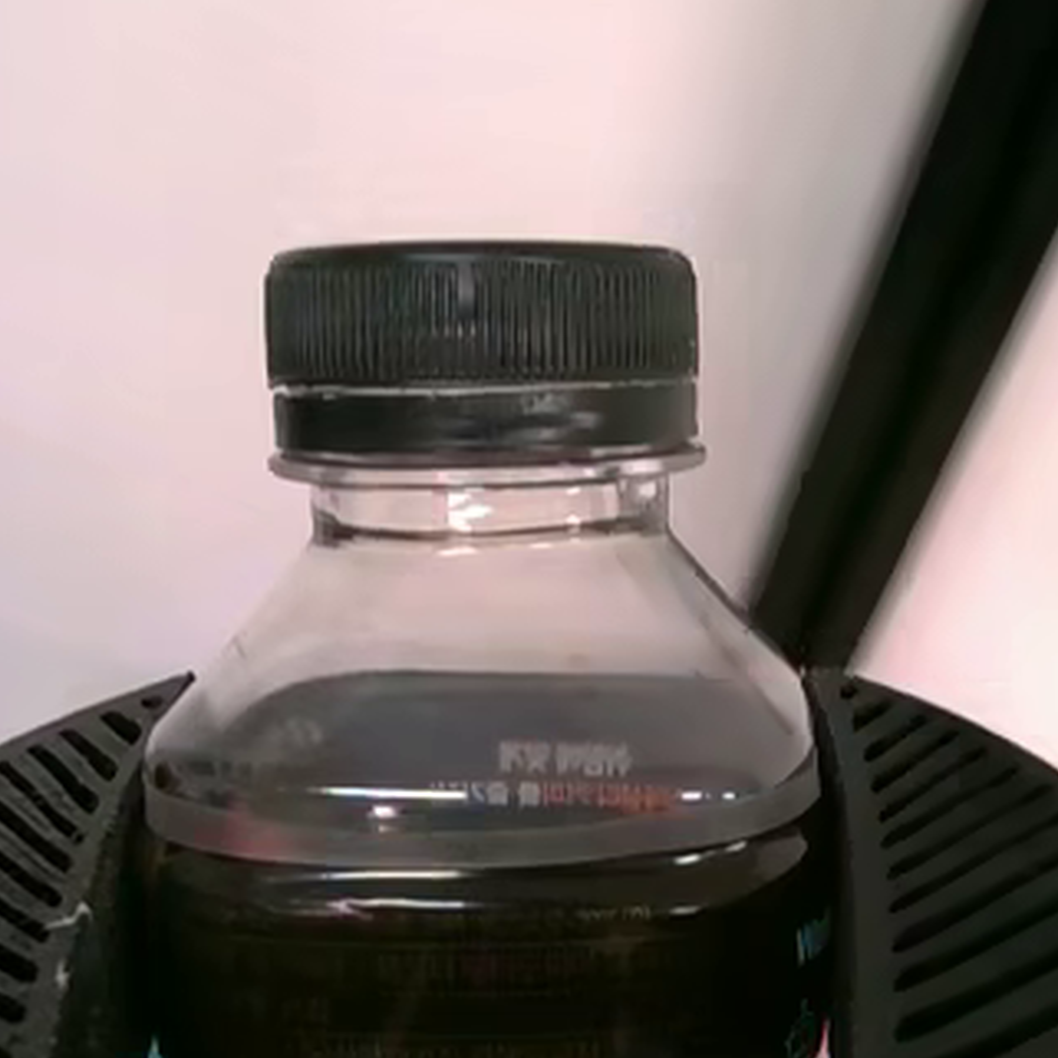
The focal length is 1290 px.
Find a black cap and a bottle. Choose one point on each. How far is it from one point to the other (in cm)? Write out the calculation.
Black cap: at (410, 347), depth: about 9.9 cm
Bottle: at (492, 865), depth: about 9.2 cm
Gap across the image: about 4.0 cm
Depth gap = 9.9 - 9.2 = 0.7 cm
Total distance = sqrt(gap across the image^2 + depth gap^2) = sqrt(4.0^2 + 0.7^2) = 4.1 cm
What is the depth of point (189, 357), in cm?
38.2
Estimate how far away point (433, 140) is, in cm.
32.3
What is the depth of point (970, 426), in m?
0.35
